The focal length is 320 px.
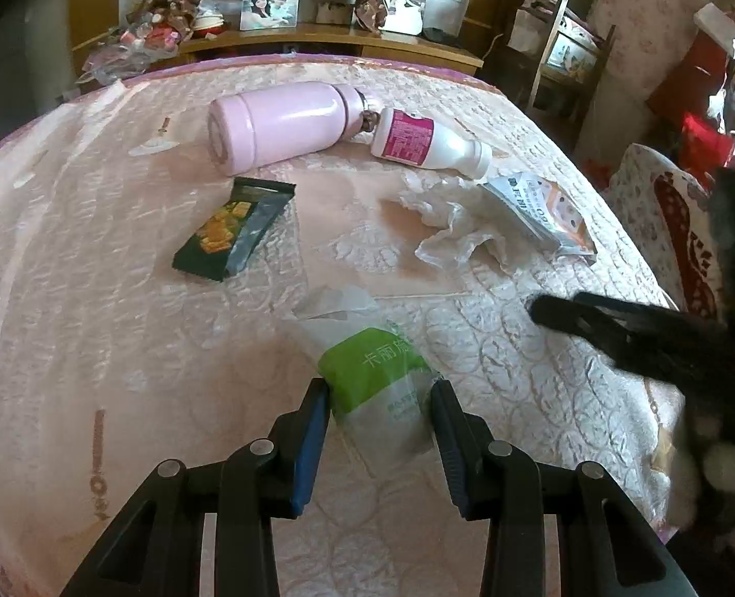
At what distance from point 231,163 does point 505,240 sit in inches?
8.20

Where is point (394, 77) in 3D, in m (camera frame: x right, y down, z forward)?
(0.045, -0.400, 0.473)

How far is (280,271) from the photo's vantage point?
19.2cm

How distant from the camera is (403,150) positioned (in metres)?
0.256

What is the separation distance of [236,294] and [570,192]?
39.4 centimetres

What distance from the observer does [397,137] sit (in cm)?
24.8

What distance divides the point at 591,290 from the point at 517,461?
23.4 cm

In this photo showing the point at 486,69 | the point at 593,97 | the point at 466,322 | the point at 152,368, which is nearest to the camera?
the point at 152,368

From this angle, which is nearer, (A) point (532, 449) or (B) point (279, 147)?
(A) point (532, 449)

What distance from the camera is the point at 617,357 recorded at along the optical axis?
0.104 metres

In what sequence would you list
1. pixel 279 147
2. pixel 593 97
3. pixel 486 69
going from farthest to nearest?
pixel 486 69 → pixel 593 97 → pixel 279 147

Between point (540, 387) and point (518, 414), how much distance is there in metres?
0.026

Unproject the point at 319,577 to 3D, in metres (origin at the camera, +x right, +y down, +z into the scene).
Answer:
(-0.023, 0.124, 0.101)

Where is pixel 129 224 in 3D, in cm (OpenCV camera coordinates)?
(-19.2, -6.2, 19.9)

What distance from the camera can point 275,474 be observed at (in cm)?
6.9

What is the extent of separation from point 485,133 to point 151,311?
43.4 cm

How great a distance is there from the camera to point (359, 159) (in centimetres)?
27.7

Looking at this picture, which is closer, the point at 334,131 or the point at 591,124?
the point at 334,131

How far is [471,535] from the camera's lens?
118 mm

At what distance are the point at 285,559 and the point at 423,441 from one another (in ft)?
0.287

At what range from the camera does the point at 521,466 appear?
0.065m

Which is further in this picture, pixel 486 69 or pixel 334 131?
pixel 486 69

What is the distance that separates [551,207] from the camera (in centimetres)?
22.5
